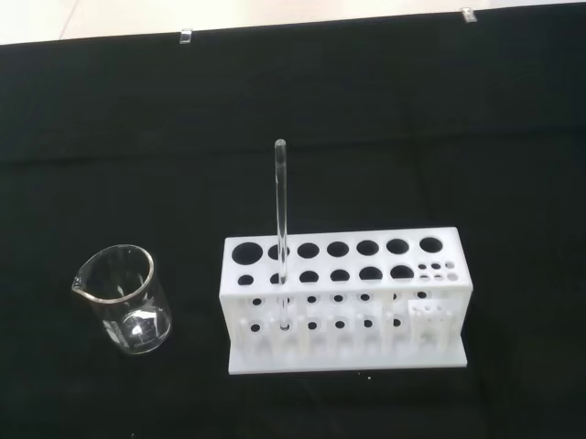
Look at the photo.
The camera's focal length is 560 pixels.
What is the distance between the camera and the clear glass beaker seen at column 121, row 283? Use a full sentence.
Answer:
The distance from the camera to the clear glass beaker seen at column 121, row 283 is 0.565 m.
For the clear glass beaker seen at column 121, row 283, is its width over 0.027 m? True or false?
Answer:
True.
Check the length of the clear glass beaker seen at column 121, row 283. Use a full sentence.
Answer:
The longest side of the clear glass beaker seen at column 121, row 283 is approximately 0.112 m.
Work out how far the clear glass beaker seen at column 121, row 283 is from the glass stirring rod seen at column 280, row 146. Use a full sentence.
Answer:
The clear glass beaker seen at column 121, row 283 and the glass stirring rod seen at column 280, row 146 sit about 0.262 m from each other.
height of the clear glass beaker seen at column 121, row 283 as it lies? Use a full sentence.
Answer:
The clear glass beaker seen at column 121, row 283 stands 0.095 m high.
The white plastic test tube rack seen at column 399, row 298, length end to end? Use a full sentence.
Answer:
At full length, the white plastic test tube rack seen at column 399, row 298 measures close to 0.225 m.
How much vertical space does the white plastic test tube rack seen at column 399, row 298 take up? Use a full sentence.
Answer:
The white plastic test tube rack seen at column 399, row 298 stands 0.092 m high.
